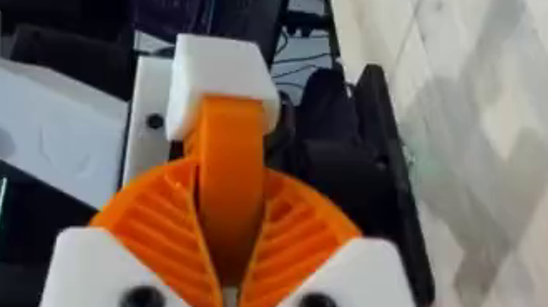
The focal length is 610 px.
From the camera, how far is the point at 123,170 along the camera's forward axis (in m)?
0.29

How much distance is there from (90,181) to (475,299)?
21.6cm

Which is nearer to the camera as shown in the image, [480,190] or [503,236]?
[503,236]

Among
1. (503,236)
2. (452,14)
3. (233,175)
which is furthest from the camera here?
(452,14)

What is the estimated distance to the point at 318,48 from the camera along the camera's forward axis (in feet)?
9.05

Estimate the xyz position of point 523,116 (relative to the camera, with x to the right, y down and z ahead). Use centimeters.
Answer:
(12.4, -1.8, 31.6)

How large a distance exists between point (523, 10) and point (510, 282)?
0.453 ft

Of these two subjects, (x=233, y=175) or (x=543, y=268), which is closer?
(x=233, y=175)

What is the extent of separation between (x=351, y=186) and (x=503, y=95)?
12.7cm

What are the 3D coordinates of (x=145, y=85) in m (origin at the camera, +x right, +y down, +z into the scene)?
(-0.055, -0.029, 0.253)

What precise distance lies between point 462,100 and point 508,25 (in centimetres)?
5.6

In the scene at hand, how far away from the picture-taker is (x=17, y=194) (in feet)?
9.15

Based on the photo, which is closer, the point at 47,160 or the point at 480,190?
the point at 47,160

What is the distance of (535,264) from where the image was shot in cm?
29.9

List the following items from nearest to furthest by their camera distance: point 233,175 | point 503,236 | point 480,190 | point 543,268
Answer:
point 233,175
point 543,268
point 503,236
point 480,190

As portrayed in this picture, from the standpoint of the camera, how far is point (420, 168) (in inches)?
16.42

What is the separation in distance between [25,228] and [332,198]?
2.61 meters

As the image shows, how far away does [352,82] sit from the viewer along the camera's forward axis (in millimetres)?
560

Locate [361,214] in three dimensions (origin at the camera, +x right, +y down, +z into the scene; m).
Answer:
(0.059, 0.042, 0.428)

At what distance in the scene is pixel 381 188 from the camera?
43.2 cm

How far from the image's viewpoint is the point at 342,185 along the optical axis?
42.3 cm

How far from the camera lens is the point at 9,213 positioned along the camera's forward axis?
2734 mm

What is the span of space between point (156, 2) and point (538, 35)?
3.362 feet
